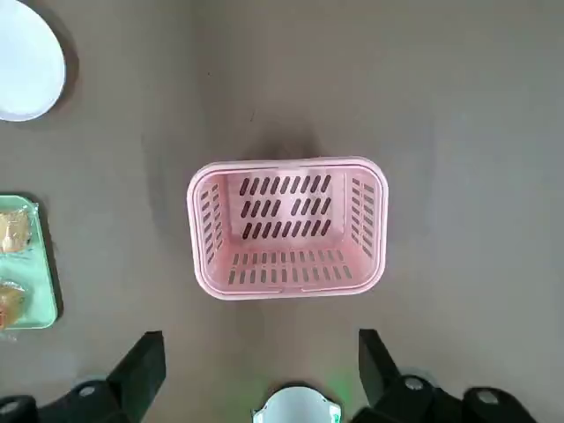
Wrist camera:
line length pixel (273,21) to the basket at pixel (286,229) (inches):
13.7
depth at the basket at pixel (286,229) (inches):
24.9
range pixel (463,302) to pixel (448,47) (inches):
18.7
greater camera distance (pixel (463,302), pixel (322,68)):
pixel (463,302)
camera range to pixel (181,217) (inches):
24.5
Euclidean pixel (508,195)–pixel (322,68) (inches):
16.1
